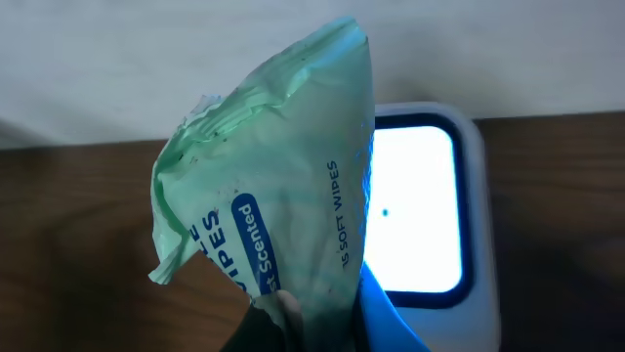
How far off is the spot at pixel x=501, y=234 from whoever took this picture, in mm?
201 mm

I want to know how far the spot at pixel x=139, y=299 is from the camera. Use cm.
23.5 cm

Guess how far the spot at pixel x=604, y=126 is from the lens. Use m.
0.220 m

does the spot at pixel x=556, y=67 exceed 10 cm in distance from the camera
Yes

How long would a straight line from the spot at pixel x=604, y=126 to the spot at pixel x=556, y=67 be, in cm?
8.1 cm

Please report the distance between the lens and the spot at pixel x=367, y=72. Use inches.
3.2 in

